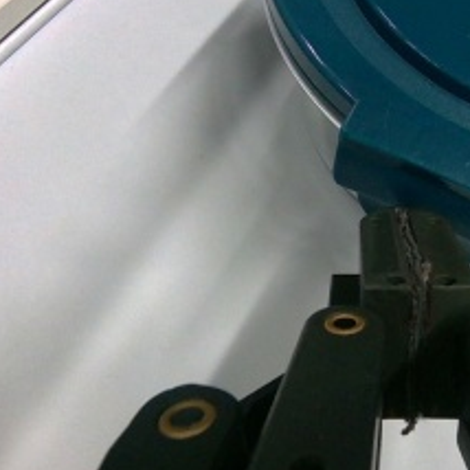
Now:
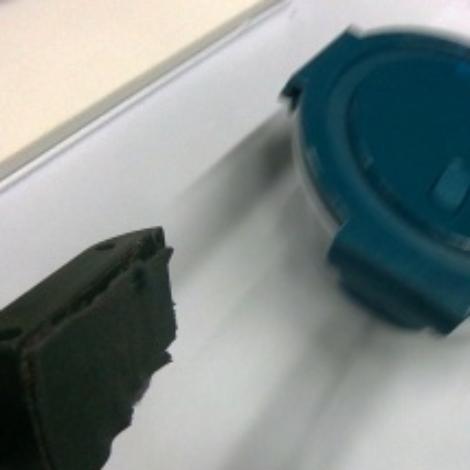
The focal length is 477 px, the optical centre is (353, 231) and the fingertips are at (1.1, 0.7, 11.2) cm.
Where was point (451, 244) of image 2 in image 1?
out of view
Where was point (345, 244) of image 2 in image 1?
[361, 139]
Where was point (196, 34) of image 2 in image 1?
out of view
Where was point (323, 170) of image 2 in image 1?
[312, 33]
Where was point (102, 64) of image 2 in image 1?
out of view
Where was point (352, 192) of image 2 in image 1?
[359, 59]
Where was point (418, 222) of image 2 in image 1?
out of view
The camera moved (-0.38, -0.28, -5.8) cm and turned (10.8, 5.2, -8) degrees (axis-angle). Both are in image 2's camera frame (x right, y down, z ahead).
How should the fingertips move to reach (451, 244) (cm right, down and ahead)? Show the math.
Same point in image 1: out of view, so can't triangulate
Depth ≈ 16.4 cm
Right of the camera = (x - centre x) · depth / focal length = (451 - 353) · 16.4 / 477 = 3.4 cm
Down from the camera = (y - centre y) · depth / focal length = (244 - 231) · 16.4 / 477 = 0.4 cm
From the fingertips = (right, down, depth) - fingertips = (3.4, 0.4, 16.4) - (1.1, 0.7, 11.2) = (2.3, -0.3, 5.2) cm
Would closing now pinch that exact spot? no
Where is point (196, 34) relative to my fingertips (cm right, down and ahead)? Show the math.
Same point in image 1: out of view, so can't triangulate
Depth ≈ 26.8 cm
Right of the camera ≈ -8.9 cm
Down from the camera ≈ -11.2 cm
From the fingertips = (right, down, depth) - fingertips = (-8.9, -11.2, 26.8) - (1.1, 0.7, 11.2) = (-10.0, -11.9, 15.6) cm
Would closing now pinch that exact spot? no
